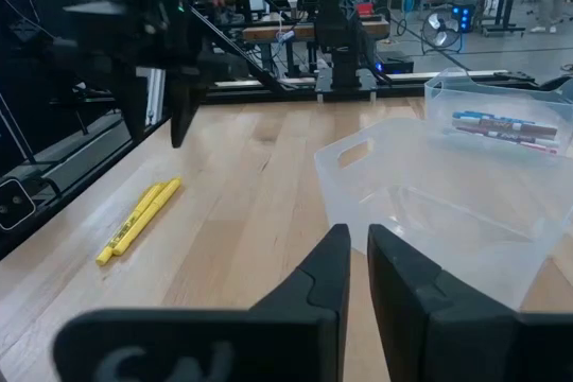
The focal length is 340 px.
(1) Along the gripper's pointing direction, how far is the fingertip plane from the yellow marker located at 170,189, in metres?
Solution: 0.294
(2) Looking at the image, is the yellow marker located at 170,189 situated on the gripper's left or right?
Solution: left
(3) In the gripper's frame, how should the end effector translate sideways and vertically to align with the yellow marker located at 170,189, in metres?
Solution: left: 0.200 and down: 0.089
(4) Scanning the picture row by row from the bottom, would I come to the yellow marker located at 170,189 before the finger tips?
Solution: no
